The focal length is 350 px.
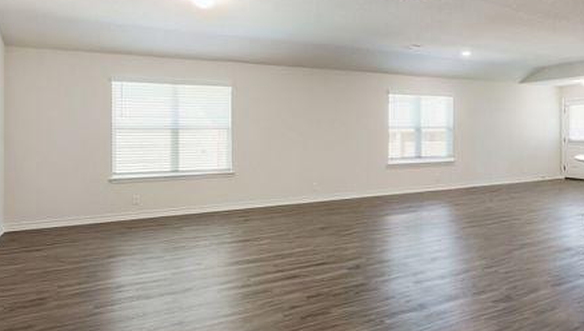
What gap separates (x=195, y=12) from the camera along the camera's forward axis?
3907 millimetres

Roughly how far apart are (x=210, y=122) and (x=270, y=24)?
6.88 feet

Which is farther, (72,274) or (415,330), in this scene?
(72,274)

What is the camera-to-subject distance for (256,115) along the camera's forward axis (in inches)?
238

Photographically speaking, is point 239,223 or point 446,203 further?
point 446,203

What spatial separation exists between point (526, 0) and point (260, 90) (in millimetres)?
3935

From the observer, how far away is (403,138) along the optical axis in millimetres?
7503

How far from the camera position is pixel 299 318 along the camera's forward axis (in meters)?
2.55

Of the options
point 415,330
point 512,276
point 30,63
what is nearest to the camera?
point 415,330

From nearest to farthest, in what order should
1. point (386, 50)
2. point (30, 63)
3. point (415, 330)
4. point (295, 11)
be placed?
point (415, 330)
point (295, 11)
point (30, 63)
point (386, 50)

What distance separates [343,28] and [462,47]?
7.75 feet

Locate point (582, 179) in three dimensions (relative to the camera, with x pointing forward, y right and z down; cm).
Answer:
(879, 720, 31)

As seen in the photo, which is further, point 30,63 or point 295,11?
point 30,63

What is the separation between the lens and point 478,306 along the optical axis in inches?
106

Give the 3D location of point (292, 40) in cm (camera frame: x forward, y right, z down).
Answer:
(514, 1, -189)

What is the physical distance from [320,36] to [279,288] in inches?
137

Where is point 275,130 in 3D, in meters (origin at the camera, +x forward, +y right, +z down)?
(6.22, -0.30, -0.65)

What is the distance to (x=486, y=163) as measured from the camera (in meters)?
8.24

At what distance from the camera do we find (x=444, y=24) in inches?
170

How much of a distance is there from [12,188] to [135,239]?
1.95 meters

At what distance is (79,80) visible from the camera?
16.2 ft

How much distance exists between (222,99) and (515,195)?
5.94m

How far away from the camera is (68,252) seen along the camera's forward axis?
3924mm
